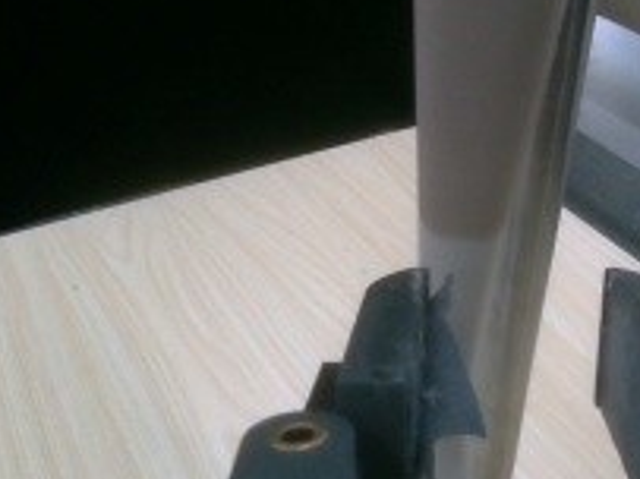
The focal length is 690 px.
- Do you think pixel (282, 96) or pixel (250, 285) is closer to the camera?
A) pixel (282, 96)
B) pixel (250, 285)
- B) pixel (250, 285)
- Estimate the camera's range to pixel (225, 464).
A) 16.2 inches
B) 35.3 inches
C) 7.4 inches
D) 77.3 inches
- A) 16.2 inches
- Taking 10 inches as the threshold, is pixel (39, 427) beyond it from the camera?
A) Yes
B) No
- A) Yes
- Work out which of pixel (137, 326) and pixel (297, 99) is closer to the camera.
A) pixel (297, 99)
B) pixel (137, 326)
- B) pixel (137, 326)
